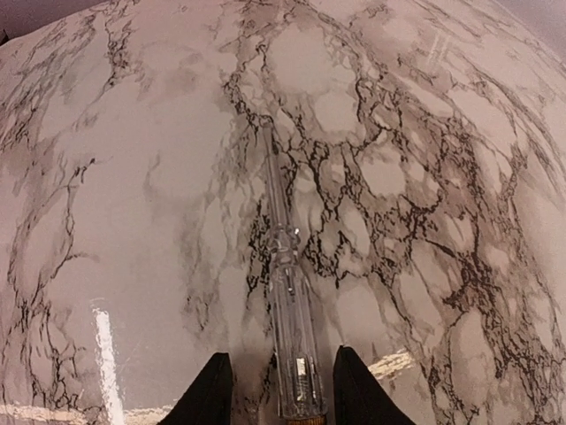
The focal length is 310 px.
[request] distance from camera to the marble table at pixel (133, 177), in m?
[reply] 0.134 meters
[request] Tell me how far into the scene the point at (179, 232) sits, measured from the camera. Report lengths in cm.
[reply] 12.1 centimeters
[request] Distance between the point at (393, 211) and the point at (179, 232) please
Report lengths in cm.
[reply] 9.1 centimeters
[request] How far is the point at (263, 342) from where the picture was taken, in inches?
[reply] 4.0 inches
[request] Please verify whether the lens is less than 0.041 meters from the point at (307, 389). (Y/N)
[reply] N
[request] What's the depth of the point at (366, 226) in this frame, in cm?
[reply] 12.3 centimeters
